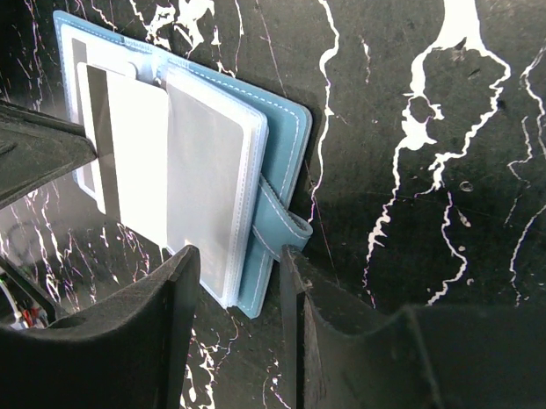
- Need the closer of the teal card holder @ [283, 139] and the white credit card @ [140, 169] to the camera. Use a full sentence.
- Of the teal card holder @ [283, 139] and the white credit card @ [140, 169], the lower depth value goes to the teal card holder.
- Can you tell how far the spot at [193, 387] is from the camera? Tell me briefly.
- The spot at [193, 387] sits 258 millimeters from the camera.
- Which is closer to where the photo was taken from, the spot at [363, 178] or the spot at [20, 289]? Use a full sentence.
- The nearer to the camera, of the spot at [363, 178] and the spot at [20, 289], is the spot at [363, 178].
- Distance between the teal card holder @ [283, 139] and the white credit card @ [140, 169] please
Use a full sentence.
- The segment joining the teal card holder @ [283, 139] and the white credit card @ [140, 169] has a length of 83 millimeters.
- Could you check which is nearer to the camera, the spot at [162, 389] or the spot at [301, 160]? Use a full sentence.
- Looking at the spot at [162, 389] and the spot at [301, 160], the camera sits closer to the spot at [162, 389].
